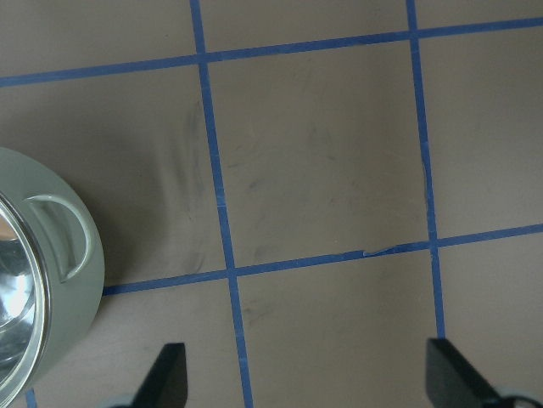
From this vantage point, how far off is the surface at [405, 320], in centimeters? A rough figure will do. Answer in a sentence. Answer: The surface at [405, 320] is at a depth of 46 centimeters.
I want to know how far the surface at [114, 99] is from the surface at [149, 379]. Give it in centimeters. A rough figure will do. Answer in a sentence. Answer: The distance of the surface at [114, 99] from the surface at [149, 379] is about 37 centimeters.
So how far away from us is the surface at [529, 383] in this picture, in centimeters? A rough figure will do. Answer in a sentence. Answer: The estimated depth of the surface at [529, 383] from the camera is 48 centimeters.
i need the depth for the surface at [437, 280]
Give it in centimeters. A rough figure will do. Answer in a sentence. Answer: Measured from the camera, the surface at [437, 280] is 46 centimeters away.
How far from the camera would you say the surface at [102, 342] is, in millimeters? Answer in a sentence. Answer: The surface at [102, 342] lies at roughly 438 millimeters from the camera.
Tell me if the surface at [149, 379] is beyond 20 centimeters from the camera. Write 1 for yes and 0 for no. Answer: 0
